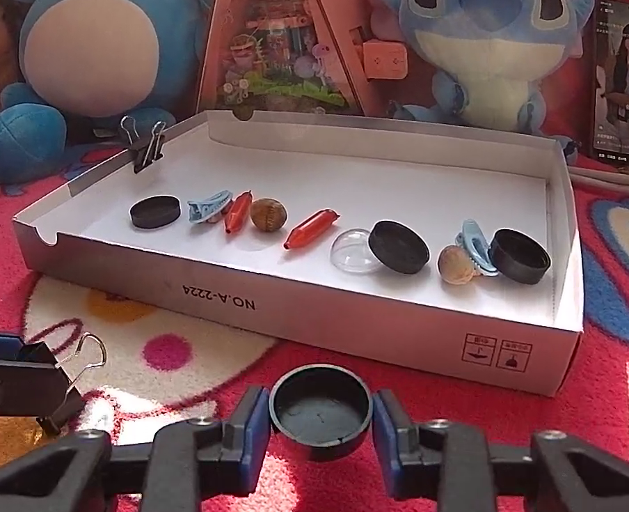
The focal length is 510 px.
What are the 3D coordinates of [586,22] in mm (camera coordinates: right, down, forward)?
(243, -211, 385)

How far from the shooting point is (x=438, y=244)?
0.295 meters

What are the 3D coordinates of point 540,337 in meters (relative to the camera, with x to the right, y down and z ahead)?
(0.085, 0.030, 0.180)

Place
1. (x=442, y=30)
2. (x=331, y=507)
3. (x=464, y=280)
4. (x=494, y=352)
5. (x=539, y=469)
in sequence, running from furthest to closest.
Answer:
(x=442, y=30)
(x=464, y=280)
(x=494, y=352)
(x=331, y=507)
(x=539, y=469)

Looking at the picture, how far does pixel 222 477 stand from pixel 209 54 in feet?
1.453

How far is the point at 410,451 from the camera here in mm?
96

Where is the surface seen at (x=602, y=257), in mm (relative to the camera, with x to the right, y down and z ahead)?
(172, 0, 276)

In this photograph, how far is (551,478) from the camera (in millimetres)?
70

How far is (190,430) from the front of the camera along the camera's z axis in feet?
0.305

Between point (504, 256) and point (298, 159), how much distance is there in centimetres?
21.3

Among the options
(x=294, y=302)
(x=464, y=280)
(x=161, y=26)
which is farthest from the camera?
(x=161, y=26)

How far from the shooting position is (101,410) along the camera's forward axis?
7.72 inches

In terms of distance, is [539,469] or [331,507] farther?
[331,507]

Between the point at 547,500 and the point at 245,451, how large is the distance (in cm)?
5.8

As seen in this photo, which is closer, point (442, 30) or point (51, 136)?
point (442, 30)

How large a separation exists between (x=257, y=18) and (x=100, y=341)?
1.124 ft

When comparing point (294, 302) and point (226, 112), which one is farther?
point (226, 112)

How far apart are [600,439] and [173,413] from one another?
0.170 m

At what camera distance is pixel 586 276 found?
0.262 metres

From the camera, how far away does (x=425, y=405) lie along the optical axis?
196 mm

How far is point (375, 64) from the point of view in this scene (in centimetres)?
44.0

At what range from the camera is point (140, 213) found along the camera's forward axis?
0.331 m

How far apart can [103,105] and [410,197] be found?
32.4 cm
